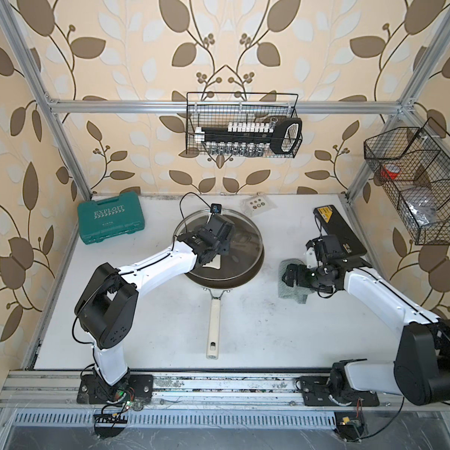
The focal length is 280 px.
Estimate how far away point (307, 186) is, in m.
1.231
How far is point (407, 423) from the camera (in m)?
0.703
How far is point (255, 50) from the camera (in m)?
0.817
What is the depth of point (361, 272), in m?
0.593
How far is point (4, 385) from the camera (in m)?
0.766
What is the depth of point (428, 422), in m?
0.706
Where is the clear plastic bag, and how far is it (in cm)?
(423, 210), 73.9 cm
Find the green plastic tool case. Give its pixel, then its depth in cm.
(103, 218), 108.5 cm
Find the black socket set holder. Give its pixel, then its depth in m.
(283, 135), 0.851 m
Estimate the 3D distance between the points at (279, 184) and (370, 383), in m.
0.820
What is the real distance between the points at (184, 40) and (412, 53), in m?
0.679
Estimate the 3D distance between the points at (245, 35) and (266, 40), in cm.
6.1
